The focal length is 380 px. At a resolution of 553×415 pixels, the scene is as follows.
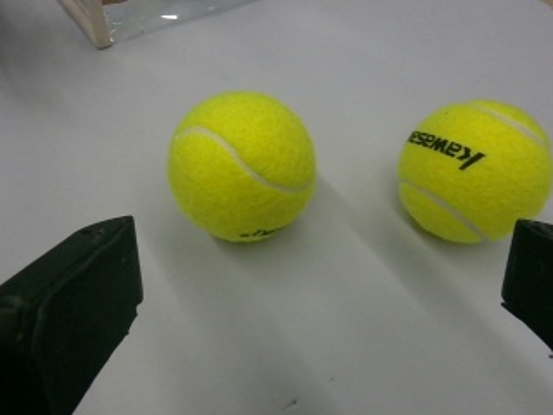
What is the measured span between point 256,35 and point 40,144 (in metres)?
0.17

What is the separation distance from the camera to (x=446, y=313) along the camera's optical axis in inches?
6.75

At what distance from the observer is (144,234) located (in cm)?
19.0

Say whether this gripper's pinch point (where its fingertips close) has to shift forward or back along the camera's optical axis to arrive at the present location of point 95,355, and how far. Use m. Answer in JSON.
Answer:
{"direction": "back", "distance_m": 0.042}

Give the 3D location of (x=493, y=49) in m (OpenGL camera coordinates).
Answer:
(0.171, 0.125, -0.288)

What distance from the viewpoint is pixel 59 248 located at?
0.07 meters

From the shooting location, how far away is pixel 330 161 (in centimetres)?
22.0

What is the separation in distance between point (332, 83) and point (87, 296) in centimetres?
22.7

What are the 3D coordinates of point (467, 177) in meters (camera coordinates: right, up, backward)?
(0.077, 0.012, -0.149)

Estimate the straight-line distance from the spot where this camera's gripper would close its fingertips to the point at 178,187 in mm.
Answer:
69

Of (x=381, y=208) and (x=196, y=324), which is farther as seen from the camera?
(x=381, y=208)

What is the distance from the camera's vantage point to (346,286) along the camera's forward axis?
0.18m

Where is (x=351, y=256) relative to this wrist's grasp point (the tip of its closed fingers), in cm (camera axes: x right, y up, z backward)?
(2.5, -1.8, -7.4)

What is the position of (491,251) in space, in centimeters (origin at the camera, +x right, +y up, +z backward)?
(11.2, -2.3, -19.0)

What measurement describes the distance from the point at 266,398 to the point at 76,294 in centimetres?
11.0

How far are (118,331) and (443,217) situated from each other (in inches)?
5.42

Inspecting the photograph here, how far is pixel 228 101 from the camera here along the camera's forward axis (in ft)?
0.50

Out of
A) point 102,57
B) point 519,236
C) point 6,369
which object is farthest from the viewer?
point 102,57

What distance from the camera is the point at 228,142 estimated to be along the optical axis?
142 mm

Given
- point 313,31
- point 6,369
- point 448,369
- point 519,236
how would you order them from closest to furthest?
point 6,369, point 519,236, point 448,369, point 313,31

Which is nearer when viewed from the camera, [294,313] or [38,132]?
[294,313]

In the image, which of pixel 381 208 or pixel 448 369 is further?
pixel 381 208

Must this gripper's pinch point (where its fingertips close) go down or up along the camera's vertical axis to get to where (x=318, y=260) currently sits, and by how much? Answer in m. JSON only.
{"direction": "down", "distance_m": 0.019}

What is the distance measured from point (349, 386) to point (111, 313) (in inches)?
4.49

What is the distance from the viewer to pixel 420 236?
194 mm

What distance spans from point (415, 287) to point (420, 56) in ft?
0.62

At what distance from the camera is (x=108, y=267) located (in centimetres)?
7.4
